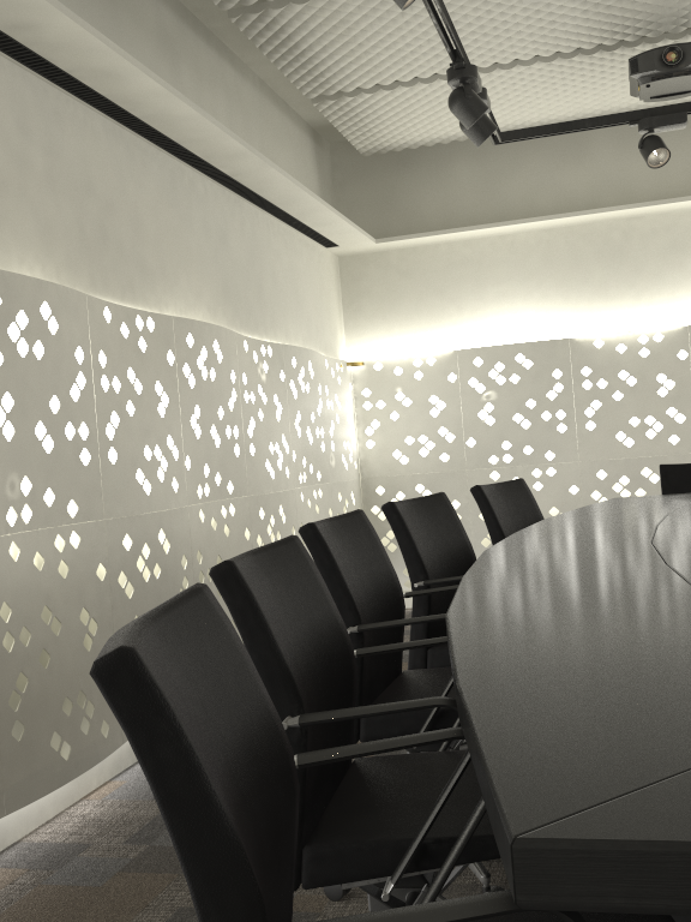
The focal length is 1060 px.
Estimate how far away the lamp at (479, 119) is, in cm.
357.1
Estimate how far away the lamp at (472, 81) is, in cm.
335.6
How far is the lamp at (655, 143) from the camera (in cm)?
402.1
